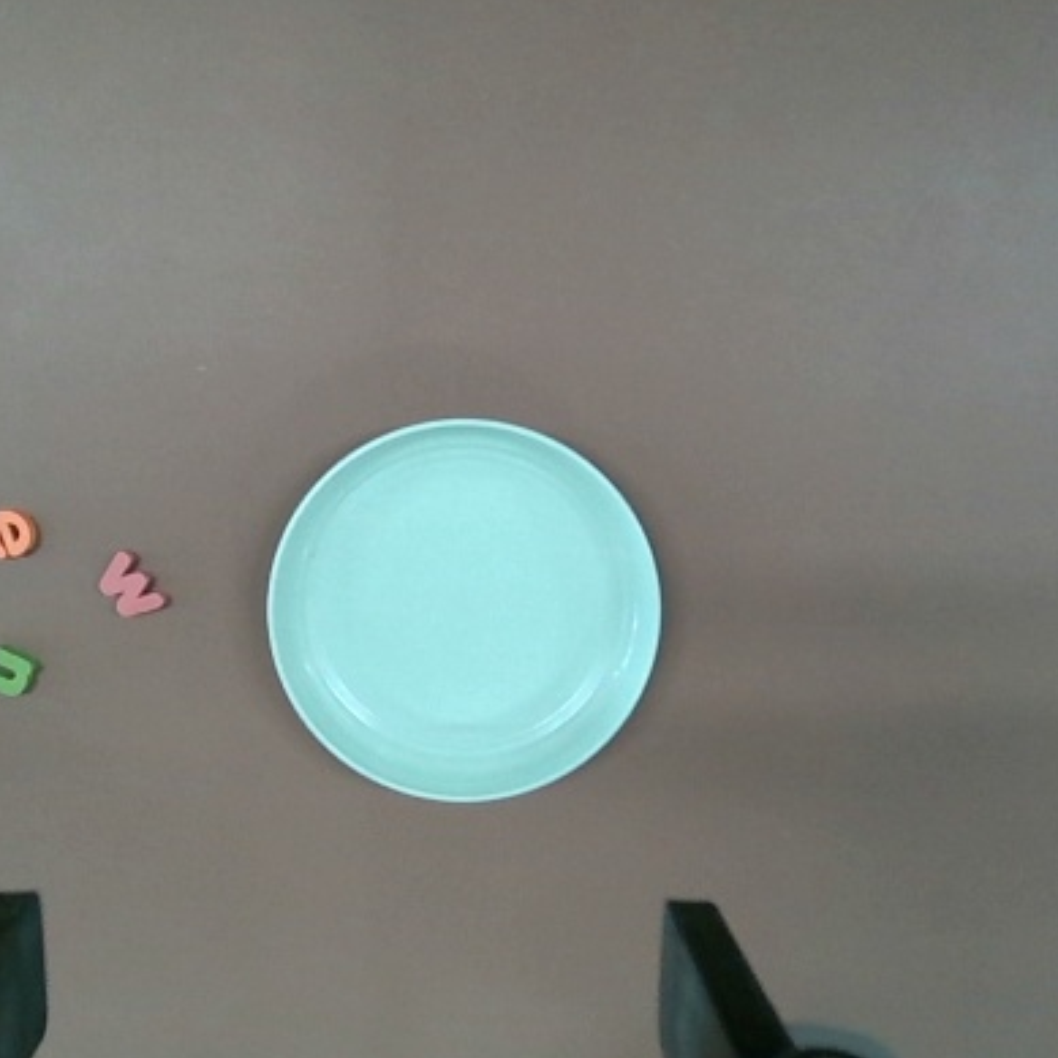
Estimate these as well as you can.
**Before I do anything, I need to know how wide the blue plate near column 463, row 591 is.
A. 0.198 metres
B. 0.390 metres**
A

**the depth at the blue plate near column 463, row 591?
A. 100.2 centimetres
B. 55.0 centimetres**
B

